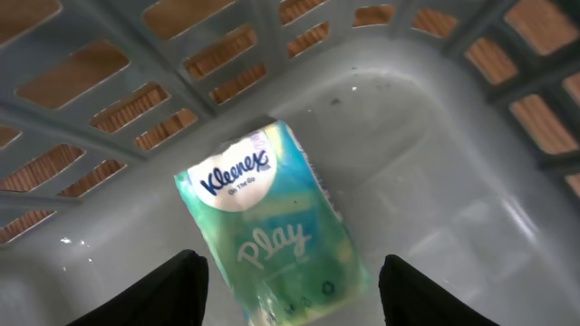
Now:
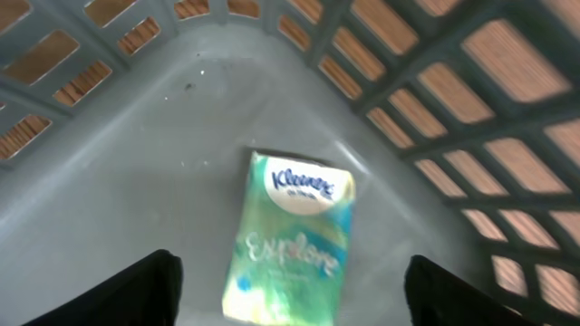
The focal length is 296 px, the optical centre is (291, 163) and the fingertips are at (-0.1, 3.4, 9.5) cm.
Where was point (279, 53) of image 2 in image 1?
[453, 81]
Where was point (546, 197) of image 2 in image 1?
out of view
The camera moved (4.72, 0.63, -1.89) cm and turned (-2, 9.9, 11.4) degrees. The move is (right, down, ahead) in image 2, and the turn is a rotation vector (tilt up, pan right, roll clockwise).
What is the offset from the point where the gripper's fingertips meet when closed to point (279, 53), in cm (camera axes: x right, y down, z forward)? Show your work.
Match in image 1: (453, 81)
Lens distortion: small
Corrected for the turn = (453, 81) rotated by (2, -9.9, -11.4) degrees = (375, 52)
Disparity in x = 375 − 279 = 96 px
Pixels from centre = 375 − 291 = 84 px
Depth = (focal length × move right − pixels from centre × move ahead) / disparity = (296 × 4.72 − 84 × (-1.89)) / 96 = (1397.12 − (-158.76)) / 96 = 1555.88 / 96 = 16.2 cm
Right of the camera = (x − centre x) × depth / focal length = (279 − 291) × 16.2 / 296 = -0.7 cm
Down from the camera = (y − centre y) × depth / focal length = (53 − 163) × 16.2 / 296 = -6.0 cm
Offset = (right, down, depth) − fingertips = (-0.7, -6.0, 16.2) − (-0.1, 3.4, 9.5) = (-0.6, -9.4, 6.7) cm
Between the fingers? no
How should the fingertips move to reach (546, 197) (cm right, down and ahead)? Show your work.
Match in image 1: out of view, so can't triangulate
Depth by eye ≈ 10.2 cm
Right of the camera = (x − centre x) × depth / focal length = (546 − 291) × 10.2 / 296 = 8.8 cm
Down from the camera = (y − centre y) × depth / focal length = (197 − 163) × 10.2 / 296 = 1.2 cm
Offset = (right, down, depth) − fingertips = (8.8, 1.2, 10.2) − (-0.1, 3.4, 9.5) = (8.9, -2.2, 0.7) cm
Between the fingers? no
